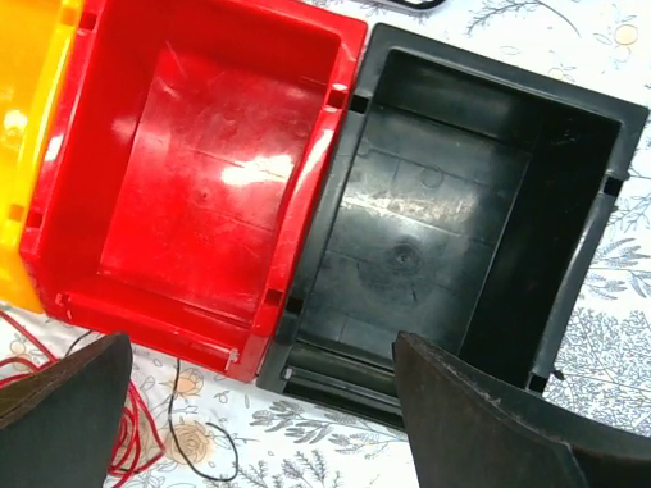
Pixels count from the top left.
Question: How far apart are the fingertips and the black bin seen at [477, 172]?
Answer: 20 centimeters

